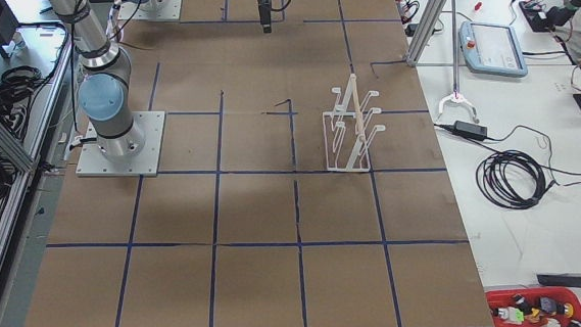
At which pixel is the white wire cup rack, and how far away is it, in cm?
(343, 152), 120.2 cm
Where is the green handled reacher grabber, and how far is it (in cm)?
(455, 96), 140.4 cm
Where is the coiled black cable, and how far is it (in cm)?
(511, 179), 124.4 cm
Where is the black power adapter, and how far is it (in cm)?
(462, 128), 133.7 cm
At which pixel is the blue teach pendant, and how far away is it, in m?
(485, 48), 1.524 m
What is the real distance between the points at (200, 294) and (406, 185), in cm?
69.5
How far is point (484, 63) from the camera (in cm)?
146.6
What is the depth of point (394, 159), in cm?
119.9
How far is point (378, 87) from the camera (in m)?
1.357
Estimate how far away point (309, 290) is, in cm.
100.2
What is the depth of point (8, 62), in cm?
237.0
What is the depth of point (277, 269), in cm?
102.8
